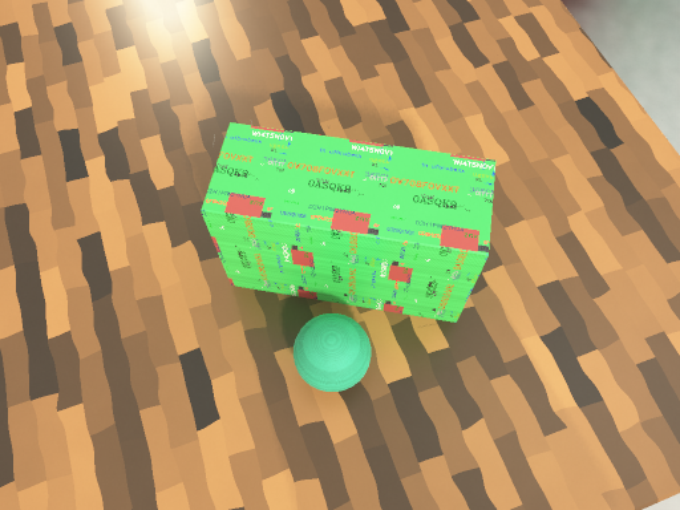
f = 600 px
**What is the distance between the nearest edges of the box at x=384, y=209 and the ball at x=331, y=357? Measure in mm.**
16

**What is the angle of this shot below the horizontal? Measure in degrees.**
63

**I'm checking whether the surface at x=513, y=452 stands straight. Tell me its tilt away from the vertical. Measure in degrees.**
90

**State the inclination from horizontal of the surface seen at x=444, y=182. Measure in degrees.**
0

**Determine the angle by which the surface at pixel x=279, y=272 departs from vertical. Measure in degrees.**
0

